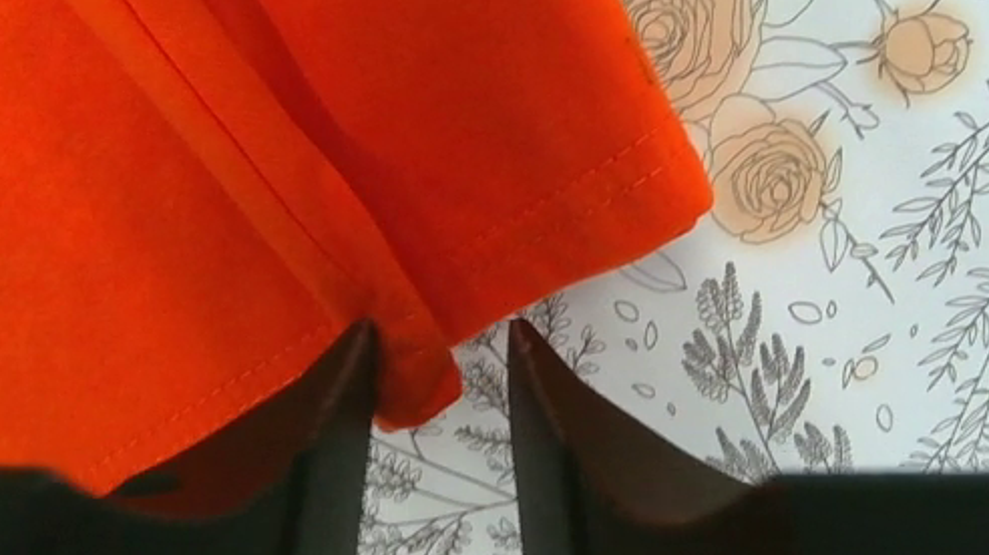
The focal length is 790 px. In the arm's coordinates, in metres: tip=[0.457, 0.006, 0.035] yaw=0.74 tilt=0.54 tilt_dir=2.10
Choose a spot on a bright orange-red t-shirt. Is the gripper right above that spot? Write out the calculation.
Bright orange-red t-shirt: at (220, 53)
Where the gripper would land: (437, 325)
Gap right in the image: about -0.037 m
Gap up in the image: about 0.051 m
Image right, in the arm's axes = (cos(yaw), sin(yaw)) = (cos(0.74), sin(0.74)) = (0.738, 0.674)
Image up, in the arm's axes = (-sin(yaw), cos(yaw)) = (-0.674, 0.738)
Move = gap right * image right + gap up * image up = -0.037 * (0.738, 0.674) + 0.051 * (-0.674, 0.738) = (-0.062, 0.013) m
New position = tip + move = (0.457, 0.006) + (-0.062, 0.013) = (0.395, 0.019) m
Distance to move = sqrt((-0.062)^2 + 0.013^2) = 0.063 m
Lined up (within 0.02 m)? 0.063 >= 0.02, so no
